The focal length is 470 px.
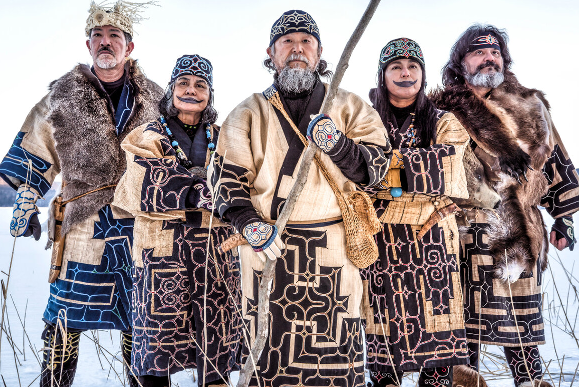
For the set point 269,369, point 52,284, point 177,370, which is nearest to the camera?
point 269,369

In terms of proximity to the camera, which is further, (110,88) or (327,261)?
(110,88)

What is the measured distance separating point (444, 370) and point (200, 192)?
141cm

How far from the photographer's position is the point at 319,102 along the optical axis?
2.00 metres

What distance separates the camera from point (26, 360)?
3337 millimetres

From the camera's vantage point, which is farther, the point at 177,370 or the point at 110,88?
the point at 110,88

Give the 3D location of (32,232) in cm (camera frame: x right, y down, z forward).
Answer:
(-151, 23, 273)

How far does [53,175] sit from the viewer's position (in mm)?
2863

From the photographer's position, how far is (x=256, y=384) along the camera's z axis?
1.84 meters

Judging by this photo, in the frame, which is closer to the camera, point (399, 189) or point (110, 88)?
point (399, 189)

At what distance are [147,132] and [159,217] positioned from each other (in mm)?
451

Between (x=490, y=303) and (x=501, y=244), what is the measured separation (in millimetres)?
321

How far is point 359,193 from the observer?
1920 mm

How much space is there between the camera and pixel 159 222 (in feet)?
7.57

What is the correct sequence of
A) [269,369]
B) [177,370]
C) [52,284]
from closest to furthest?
1. [269,369]
2. [177,370]
3. [52,284]

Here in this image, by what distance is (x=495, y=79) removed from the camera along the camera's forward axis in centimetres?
277

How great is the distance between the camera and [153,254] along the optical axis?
2.27m

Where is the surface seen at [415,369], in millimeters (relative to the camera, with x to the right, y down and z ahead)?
(586, 816, 2169)

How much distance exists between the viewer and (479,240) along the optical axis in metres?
2.53

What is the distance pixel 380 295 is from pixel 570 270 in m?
6.31

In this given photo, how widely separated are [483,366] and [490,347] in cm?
94

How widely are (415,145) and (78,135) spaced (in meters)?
1.89

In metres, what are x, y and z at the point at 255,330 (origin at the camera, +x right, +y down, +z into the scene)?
(-0.14, 0.55, 1.88)
